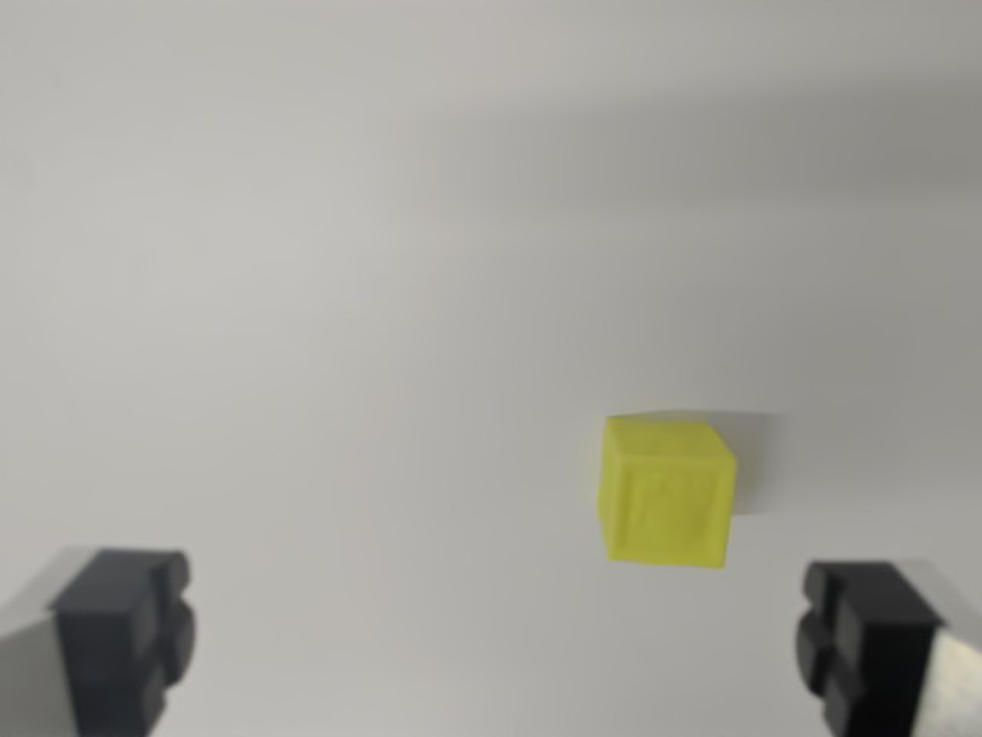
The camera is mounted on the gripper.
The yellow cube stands 50mm high.
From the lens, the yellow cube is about 357mm away.
